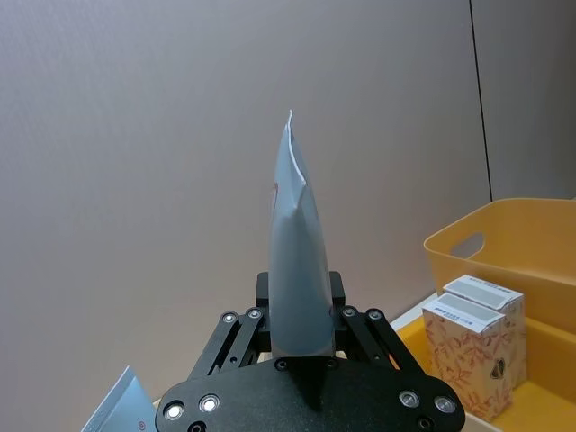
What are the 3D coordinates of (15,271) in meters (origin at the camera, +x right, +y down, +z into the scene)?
(-0.220, 0.043, 0.284)

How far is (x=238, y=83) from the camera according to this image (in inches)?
14.11

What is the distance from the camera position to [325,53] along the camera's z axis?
0.404 m

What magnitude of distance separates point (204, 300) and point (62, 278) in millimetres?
130

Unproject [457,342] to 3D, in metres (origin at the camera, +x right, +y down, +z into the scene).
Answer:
(0.153, 0.112, 0.315)

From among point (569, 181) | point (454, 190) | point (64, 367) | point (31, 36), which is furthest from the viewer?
point (569, 181)

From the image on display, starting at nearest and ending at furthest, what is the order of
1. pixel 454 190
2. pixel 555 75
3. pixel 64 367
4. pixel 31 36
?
pixel 31 36
pixel 64 367
pixel 454 190
pixel 555 75

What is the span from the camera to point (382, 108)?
45.6cm

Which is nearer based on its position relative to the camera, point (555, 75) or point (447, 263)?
point (447, 263)

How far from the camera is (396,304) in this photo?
51.1 cm

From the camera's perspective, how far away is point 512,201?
50.9cm

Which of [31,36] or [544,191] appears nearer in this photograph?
[31,36]

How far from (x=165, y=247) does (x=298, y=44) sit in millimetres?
258

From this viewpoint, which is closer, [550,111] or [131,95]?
[131,95]

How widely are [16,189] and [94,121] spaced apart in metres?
0.081

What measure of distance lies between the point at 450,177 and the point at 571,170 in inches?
15.23

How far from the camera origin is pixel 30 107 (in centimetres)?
27.6

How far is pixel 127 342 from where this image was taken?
0.333 meters

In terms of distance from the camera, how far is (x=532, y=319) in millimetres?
334

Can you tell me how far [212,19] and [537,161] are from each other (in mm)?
635

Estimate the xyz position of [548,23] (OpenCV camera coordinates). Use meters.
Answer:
(0.459, -0.340, 0.616)

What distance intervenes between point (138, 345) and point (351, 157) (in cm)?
31.5

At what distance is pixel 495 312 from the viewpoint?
30.6cm
